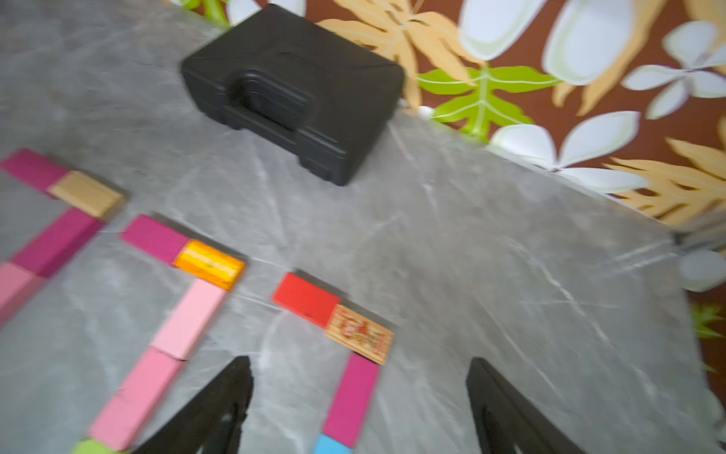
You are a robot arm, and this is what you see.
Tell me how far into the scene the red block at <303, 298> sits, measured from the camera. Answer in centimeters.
Roughly 25 centimeters from the viewpoint.
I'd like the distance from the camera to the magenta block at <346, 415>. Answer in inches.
It's about 8 inches away.
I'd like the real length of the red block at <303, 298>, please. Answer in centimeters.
It comes to about 6 centimeters.
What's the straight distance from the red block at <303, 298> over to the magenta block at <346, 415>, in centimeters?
Estimated: 10 centimeters.
